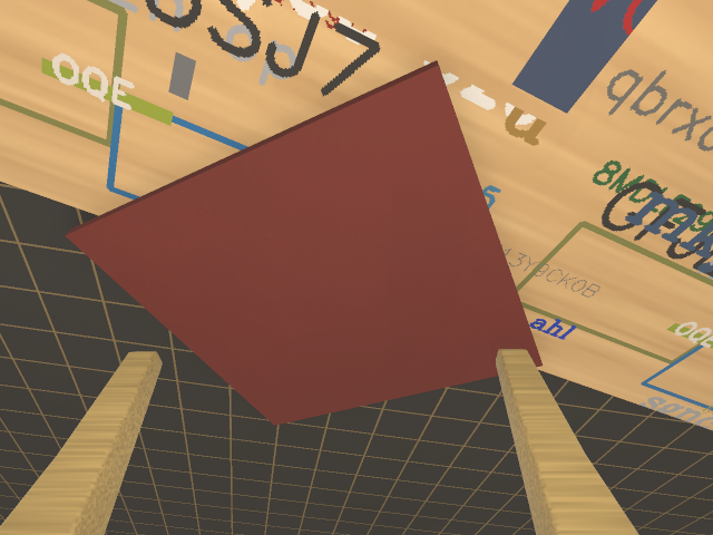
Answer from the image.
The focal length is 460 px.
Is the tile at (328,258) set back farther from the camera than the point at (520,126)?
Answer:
yes
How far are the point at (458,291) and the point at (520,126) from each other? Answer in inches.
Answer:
2 in
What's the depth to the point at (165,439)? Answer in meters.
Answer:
0.19 m
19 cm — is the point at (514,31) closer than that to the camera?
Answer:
yes
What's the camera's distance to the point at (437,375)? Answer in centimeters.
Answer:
14 cm
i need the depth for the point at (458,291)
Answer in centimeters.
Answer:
12 cm
